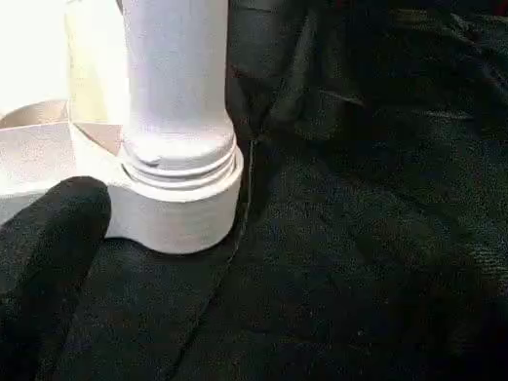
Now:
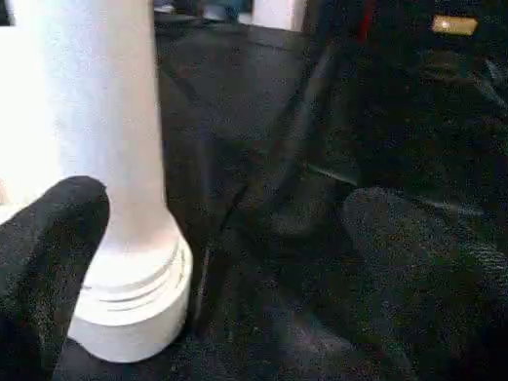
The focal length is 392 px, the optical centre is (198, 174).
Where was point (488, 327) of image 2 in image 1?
on the gripper
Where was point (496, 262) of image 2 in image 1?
on the gripper
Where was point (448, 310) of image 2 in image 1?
on the gripper
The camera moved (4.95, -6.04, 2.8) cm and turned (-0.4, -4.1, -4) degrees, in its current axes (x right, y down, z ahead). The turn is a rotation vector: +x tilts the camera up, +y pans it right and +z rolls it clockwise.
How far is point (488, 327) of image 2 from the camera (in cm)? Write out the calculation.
Same point in image 1: it moves with the camera, so can't triangulate
Depth ~ 6.1 cm
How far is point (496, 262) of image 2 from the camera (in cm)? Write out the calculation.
Same point in image 1: it moves with the camera, so can't triangulate
Depth ~ 6.6 cm
